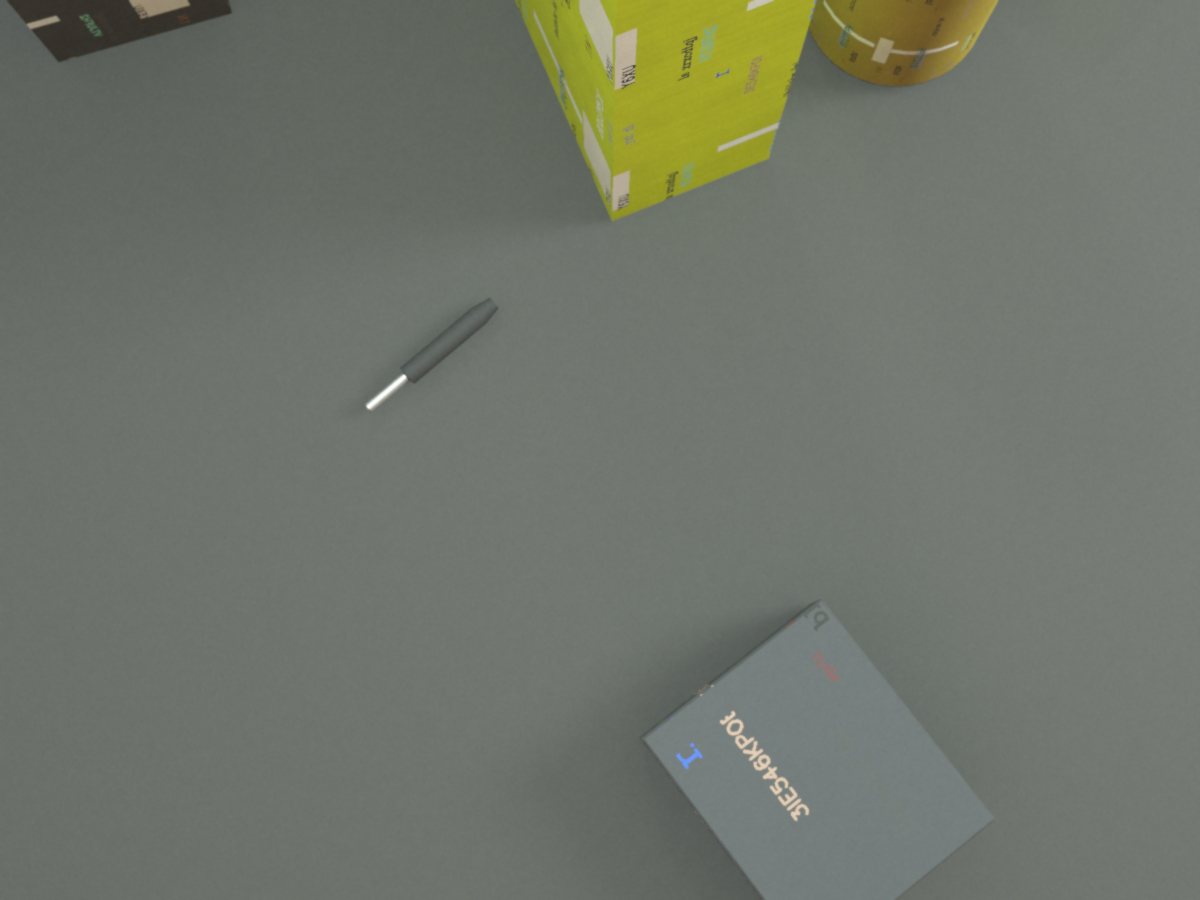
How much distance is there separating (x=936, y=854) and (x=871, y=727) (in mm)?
43

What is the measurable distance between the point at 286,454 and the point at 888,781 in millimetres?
230

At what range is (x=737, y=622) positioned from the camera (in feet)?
1.62

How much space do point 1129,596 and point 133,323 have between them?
360 mm

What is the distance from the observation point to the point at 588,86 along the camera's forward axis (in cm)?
44.8

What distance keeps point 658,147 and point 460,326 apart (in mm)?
95

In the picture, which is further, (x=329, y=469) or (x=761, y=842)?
(x=329, y=469)

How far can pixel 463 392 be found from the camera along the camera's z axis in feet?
1.66

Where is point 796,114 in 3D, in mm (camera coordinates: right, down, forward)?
(71, -122, 525)

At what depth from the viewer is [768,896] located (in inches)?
17.68

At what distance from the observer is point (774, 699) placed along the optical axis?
46.0 cm

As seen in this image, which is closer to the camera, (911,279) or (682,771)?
(682,771)

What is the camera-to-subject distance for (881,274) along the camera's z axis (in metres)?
0.51

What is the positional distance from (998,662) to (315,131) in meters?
0.31

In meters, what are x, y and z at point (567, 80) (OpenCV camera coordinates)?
(-0.011, -0.124, 0.486)

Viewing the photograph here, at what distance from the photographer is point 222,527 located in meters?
0.50

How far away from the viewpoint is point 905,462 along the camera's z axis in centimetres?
50.2

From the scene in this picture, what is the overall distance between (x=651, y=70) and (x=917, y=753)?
0.742 ft

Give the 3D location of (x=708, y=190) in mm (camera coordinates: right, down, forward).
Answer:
(39, -93, 520)

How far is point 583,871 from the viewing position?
0.48m
